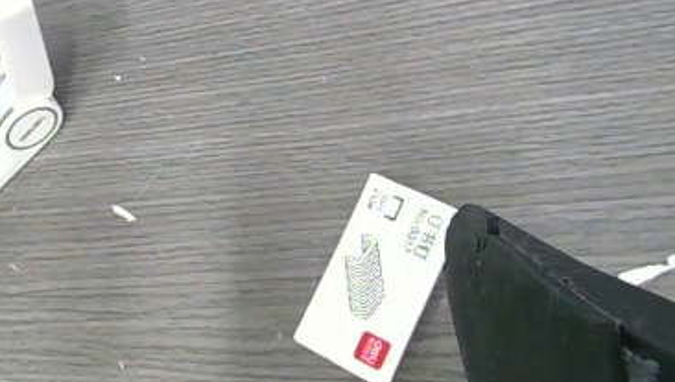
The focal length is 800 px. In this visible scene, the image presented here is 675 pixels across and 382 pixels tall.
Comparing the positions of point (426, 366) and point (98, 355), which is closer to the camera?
point (426, 366)

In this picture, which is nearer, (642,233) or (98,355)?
(642,233)

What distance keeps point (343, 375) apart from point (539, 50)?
0.377ft

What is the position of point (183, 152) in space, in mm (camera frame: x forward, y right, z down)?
(274, -54, -14)

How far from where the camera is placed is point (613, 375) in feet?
0.301

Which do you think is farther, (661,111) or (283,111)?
(283,111)

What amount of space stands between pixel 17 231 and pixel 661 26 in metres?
0.225

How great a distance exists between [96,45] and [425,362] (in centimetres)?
16.3

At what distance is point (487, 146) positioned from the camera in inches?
9.81

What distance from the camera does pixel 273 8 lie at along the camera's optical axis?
27.5 cm

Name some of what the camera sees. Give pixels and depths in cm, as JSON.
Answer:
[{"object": "staple box", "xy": [378, 281], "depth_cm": 23.3}]

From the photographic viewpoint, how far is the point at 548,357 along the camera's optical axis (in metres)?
0.108

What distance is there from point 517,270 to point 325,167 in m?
0.146

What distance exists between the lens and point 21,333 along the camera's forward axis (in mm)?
277

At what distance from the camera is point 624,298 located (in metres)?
0.104

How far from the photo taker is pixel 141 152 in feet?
0.912

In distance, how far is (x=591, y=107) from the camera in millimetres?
244

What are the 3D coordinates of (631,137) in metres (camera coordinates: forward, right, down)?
(0.240, 0.083, -0.016)
